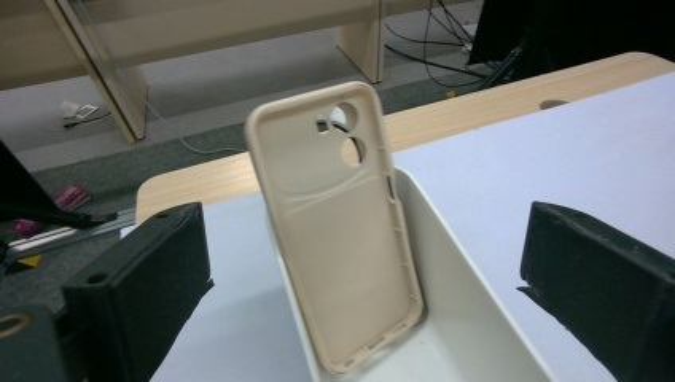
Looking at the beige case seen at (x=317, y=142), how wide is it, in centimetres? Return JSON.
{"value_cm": 8.1}
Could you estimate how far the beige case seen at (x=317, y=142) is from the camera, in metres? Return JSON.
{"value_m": 0.196}
